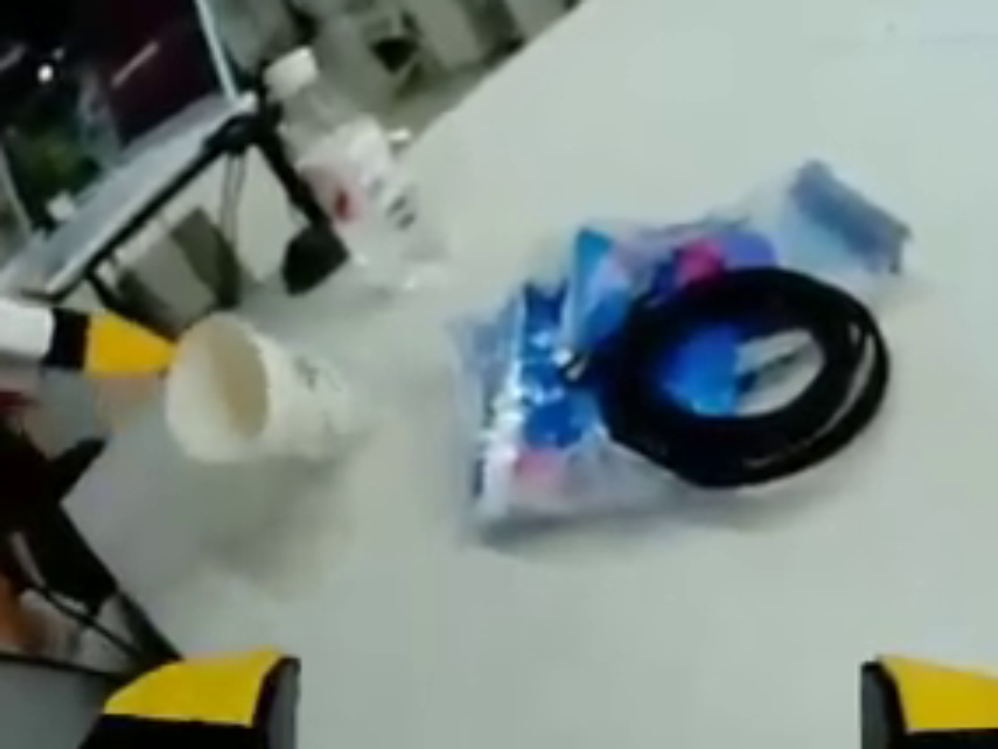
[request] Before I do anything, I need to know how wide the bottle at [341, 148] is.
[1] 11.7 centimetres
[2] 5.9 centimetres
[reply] [2] 5.9 centimetres
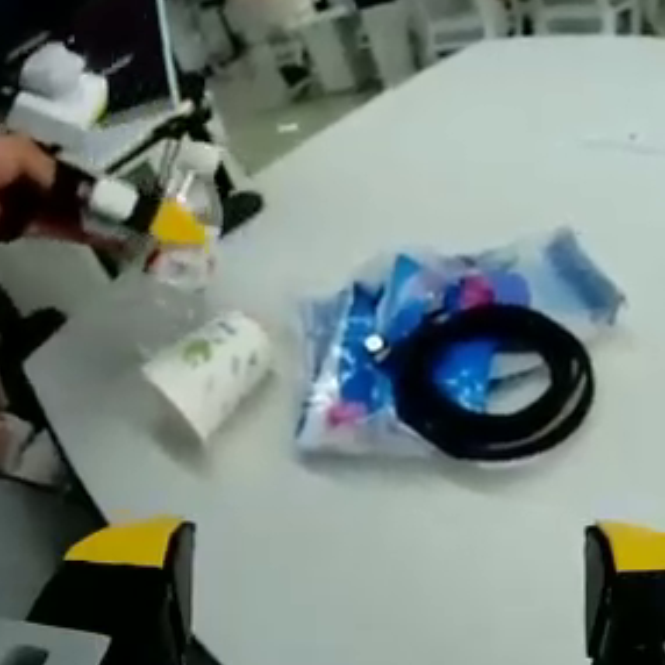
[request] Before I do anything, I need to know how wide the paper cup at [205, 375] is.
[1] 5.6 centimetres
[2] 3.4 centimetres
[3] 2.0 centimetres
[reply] [1] 5.6 centimetres
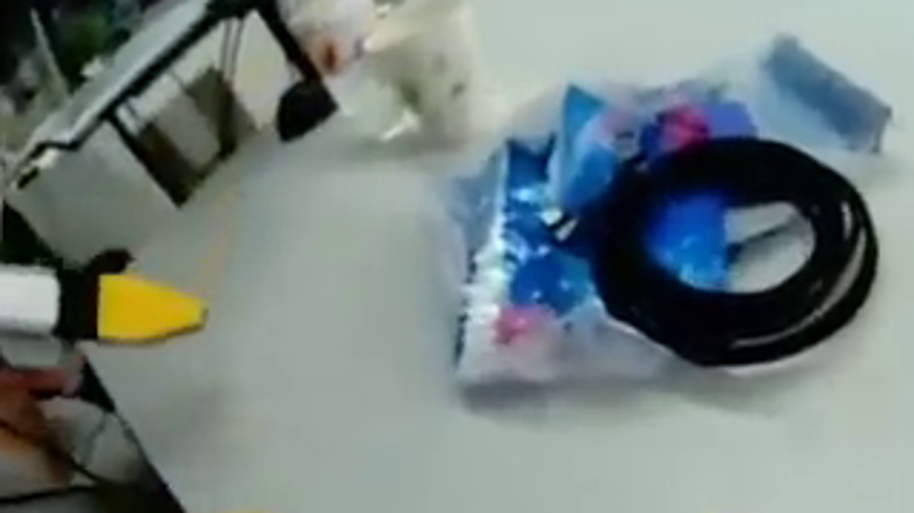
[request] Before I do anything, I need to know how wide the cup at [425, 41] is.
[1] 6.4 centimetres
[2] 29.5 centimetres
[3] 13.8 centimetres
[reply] [1] 6.4 centimetres
